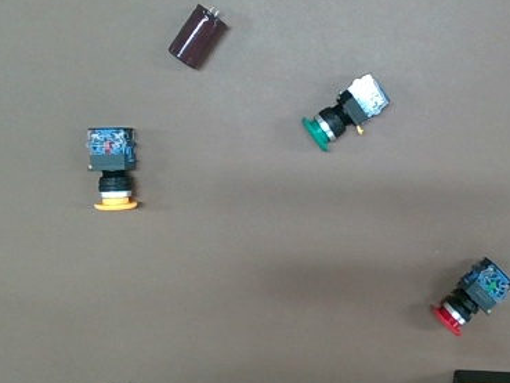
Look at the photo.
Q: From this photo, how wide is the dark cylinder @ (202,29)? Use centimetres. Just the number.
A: 3.2
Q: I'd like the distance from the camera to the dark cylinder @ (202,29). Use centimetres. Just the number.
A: 47.8
